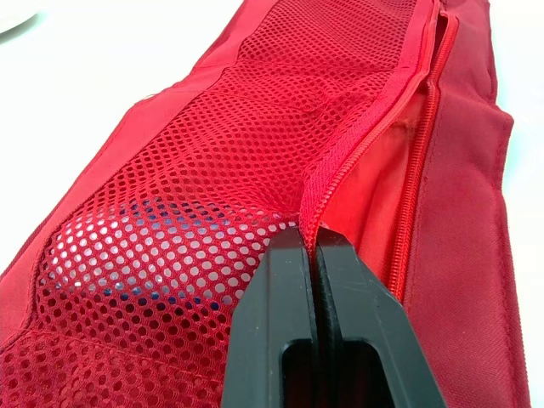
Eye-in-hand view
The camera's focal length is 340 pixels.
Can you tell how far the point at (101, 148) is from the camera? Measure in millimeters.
159 millimeters

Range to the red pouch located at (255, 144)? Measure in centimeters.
13.1 centimeters

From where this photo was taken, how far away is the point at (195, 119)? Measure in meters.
0.144 meters

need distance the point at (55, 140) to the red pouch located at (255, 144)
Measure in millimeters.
126 millimeters

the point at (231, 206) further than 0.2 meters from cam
No

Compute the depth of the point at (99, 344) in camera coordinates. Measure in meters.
0.091 meters

